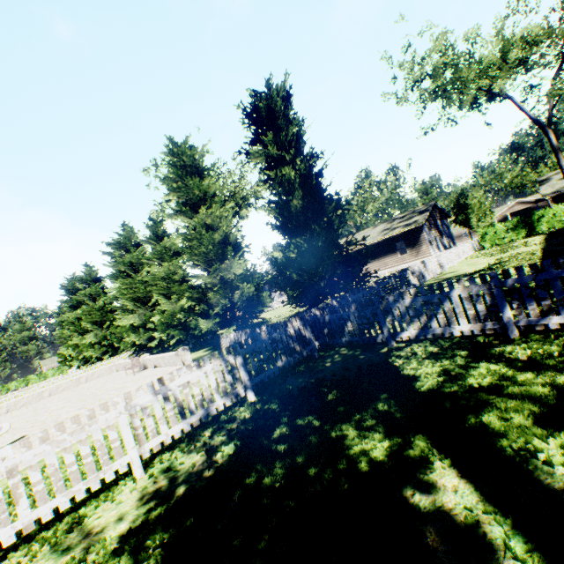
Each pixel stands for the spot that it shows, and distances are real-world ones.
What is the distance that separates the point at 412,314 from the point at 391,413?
3.35m

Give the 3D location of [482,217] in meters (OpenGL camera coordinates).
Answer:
(29.44, 9.51, -41.41)

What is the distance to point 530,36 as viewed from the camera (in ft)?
65.3

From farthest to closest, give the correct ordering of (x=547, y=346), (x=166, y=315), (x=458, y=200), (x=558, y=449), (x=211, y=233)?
(x=458, y=200) > (x=166, y=315) > (x=211, y=233) > (x=547, y=346) > (x=558, y=449)

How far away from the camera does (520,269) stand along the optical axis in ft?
17.2

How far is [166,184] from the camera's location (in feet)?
52.8

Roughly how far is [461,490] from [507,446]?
79 cm

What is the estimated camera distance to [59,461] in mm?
6840

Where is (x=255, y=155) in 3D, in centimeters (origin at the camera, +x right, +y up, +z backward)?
(-127, 597, -1332)

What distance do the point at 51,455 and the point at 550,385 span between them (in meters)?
7.12

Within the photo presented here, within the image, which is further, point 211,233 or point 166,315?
point 166,315

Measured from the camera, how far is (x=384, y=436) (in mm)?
3777

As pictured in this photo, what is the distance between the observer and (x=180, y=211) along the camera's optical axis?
17.3 meters

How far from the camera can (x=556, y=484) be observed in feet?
7.97

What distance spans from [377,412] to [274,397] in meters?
2.71

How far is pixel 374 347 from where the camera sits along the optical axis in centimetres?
792

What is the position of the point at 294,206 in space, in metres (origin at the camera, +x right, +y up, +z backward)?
(0.58, 3.41, -12.78)

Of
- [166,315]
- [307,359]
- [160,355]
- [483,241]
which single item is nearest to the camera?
[307,359]

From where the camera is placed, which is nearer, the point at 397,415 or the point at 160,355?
the point at 397,415

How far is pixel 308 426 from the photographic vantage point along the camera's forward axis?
4.66 metres

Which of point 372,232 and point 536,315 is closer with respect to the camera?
point 536,315

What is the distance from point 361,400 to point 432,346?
8.57 ft

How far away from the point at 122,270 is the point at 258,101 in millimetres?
19505
